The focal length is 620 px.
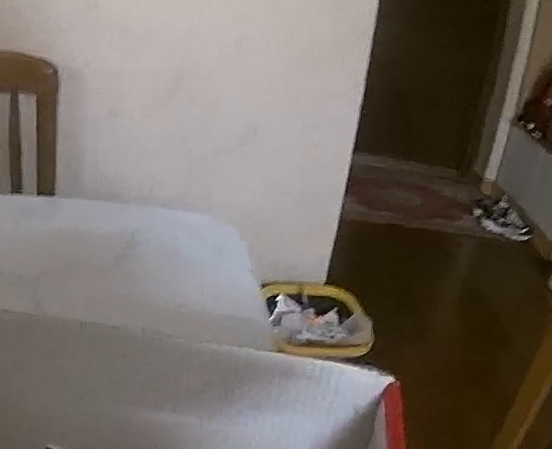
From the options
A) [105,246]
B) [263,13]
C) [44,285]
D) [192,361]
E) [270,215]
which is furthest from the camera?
[270,215]

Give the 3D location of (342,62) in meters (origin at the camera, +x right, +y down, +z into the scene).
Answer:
(0.144, -0.342, 1.267)

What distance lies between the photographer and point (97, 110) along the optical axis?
1244mm

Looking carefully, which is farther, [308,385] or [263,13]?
[263,13]

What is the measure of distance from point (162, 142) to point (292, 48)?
337 millimetres

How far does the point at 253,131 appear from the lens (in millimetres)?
1313

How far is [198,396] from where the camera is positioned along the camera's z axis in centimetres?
28.4

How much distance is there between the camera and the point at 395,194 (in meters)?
2.81

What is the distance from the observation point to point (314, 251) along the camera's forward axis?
57.68 inches

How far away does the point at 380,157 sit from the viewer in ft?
10.28

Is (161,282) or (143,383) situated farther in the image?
(161,282)

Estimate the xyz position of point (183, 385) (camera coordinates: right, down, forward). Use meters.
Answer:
(-0.043, 0.075, 0.282)

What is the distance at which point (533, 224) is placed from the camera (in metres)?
2.69

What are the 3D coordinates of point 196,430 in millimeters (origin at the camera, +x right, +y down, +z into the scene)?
(-39, 101, 293)

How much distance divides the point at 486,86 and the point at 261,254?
2082mm

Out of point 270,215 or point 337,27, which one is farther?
point 270,215

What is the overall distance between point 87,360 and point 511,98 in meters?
2.97

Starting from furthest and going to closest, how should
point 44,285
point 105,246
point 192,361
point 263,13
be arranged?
point 263,13
point 105,246
point 44,285
point 192,361

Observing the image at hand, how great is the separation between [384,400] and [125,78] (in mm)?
1086

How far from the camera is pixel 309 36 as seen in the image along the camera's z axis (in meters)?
1.23

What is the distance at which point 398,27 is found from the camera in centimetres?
283.9

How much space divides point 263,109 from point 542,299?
5.070 ft

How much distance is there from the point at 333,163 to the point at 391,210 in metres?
1.36
